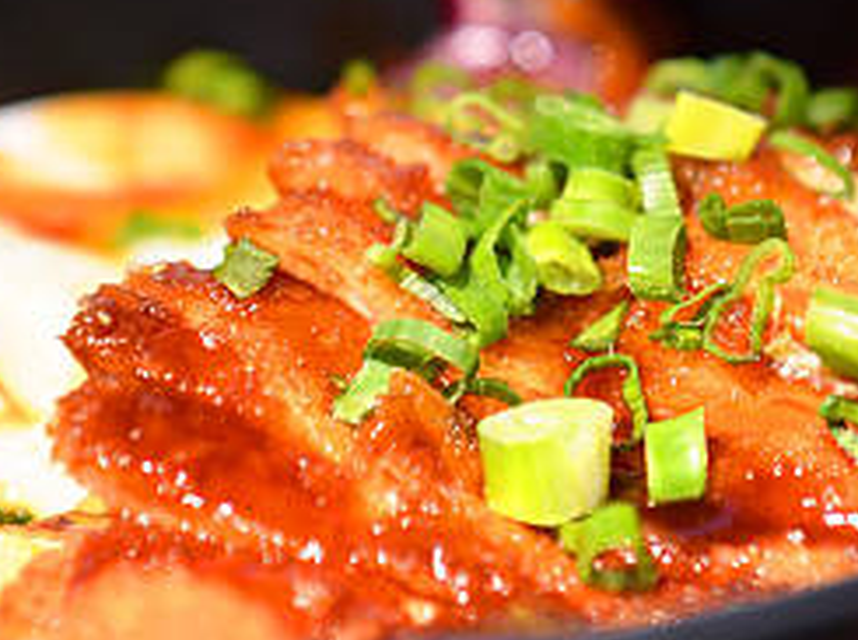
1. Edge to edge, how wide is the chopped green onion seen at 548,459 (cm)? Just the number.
1.1
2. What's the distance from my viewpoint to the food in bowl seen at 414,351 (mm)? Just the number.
278
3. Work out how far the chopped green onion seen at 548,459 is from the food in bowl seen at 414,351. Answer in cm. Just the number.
1.9
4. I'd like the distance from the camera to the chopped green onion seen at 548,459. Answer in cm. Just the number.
26.3
